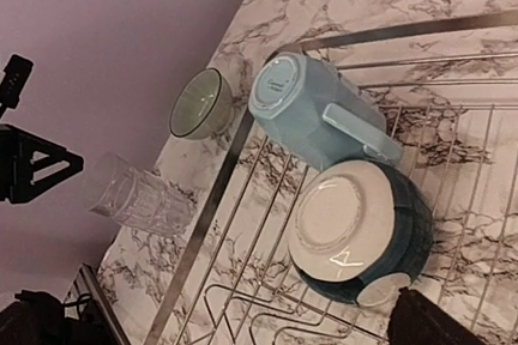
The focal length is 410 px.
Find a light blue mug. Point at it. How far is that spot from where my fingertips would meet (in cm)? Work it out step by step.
Where the fingertips would meet: at (212, 328), depth ≈ 9.4 cm
Light blue mug: at (306, 107), depth ≈ 29.6 cm
Ahead = object depth - fingertip depth = 29.6 - 9.4 = 20.2 cm
Right of the fingertips ≈ 7.1 cm
Down from the fingertips ≈ -6.1 cm
Distance = √(ahead² + right² + down²) = √(20.2² + 7.1² + (-6.1)²) = 22.3 cm
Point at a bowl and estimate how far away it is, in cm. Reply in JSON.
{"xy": [194, 103], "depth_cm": 63.9}
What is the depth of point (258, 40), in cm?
65.7
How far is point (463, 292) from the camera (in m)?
0.242
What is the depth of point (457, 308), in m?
0.240
